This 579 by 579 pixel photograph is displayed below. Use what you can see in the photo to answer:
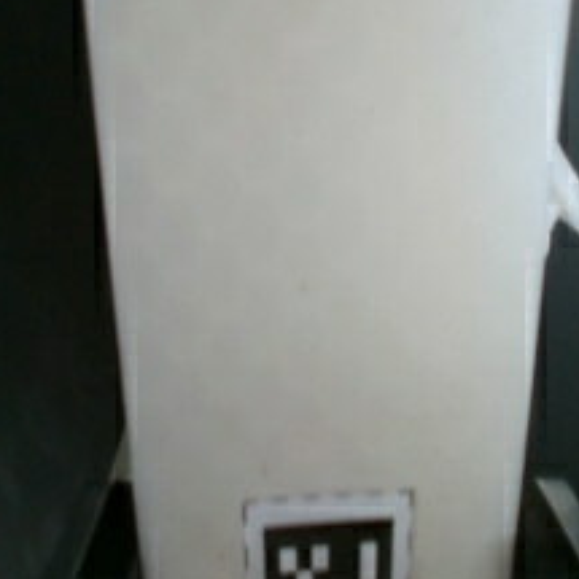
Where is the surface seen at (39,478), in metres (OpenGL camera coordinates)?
(-0.145, -0.062, -0.249)

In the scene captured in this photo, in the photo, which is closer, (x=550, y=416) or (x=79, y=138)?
(x=79, y=138)

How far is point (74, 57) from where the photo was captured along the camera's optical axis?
20.7 centimetres

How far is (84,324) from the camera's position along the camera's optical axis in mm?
233

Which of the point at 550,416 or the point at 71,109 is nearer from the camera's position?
the point at 71,109

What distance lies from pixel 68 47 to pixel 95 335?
3.33 inches

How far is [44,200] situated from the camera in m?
0.219

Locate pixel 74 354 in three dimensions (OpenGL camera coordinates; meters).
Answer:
(-0.118, -0.020, -0.236)

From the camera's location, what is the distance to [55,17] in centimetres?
20.3

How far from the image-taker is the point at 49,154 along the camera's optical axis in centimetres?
21.5

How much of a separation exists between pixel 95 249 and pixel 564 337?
0.266 m

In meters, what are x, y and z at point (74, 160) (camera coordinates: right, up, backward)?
(-0.109, 0.037, -0.216)

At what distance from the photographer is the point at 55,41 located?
205 millimetres

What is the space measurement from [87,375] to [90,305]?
24 mm

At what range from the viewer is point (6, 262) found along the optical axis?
22.4 centimetres

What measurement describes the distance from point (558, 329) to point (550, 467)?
5.2 centimetres

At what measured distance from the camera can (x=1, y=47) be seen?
0.669 ft

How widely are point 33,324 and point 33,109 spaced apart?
6.5 cm

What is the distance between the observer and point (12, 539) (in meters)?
0.256
